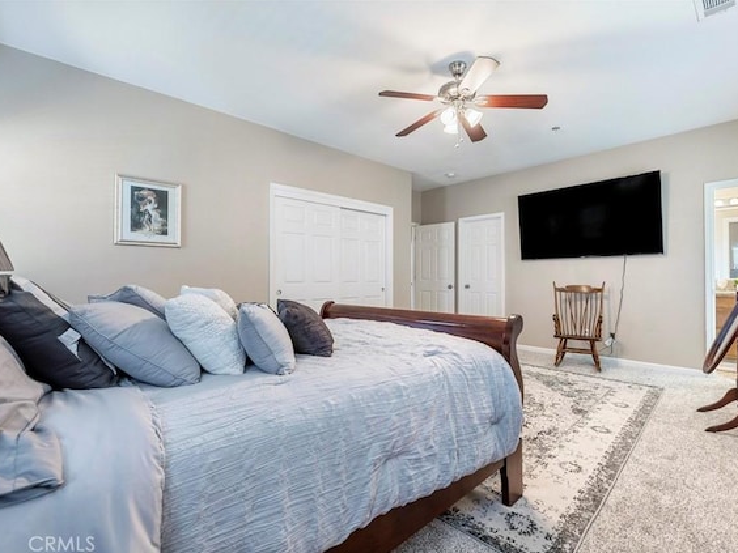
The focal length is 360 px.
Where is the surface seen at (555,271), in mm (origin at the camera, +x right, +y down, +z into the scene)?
(2597, -72, 4841)

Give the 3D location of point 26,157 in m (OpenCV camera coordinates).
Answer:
(-2.40, -0.84, 2.59)

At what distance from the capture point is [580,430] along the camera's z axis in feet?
7.91

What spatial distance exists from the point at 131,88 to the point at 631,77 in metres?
4.09

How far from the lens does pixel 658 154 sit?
400 centimetres

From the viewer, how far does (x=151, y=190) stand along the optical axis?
309 centimetres

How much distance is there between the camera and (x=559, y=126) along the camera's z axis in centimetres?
369

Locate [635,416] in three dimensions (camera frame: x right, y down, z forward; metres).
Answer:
(2.04, 1.07, 2.64)

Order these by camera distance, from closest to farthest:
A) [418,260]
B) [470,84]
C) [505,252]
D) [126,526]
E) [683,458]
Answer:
[126,526]
[683,458]
[470,84]
[505,252]
[418,260]

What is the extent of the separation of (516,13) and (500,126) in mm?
1670

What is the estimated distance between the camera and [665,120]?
3.56 m

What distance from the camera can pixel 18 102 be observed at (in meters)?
2.57

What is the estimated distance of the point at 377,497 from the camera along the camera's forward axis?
114 cm

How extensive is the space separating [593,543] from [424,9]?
2.84 meters

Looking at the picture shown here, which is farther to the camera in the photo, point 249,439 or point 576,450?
point 576,450

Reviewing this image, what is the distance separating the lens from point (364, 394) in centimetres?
117

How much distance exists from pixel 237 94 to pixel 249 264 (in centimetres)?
157

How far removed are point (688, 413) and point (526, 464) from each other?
169 cm

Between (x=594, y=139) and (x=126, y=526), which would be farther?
(x=594, y=139)

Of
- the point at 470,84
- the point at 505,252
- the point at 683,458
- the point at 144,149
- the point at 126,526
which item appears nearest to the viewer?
the point at 126,526

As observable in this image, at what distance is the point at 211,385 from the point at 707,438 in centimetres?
301

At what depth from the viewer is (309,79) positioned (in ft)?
9.58

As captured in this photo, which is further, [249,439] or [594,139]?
[594,139]
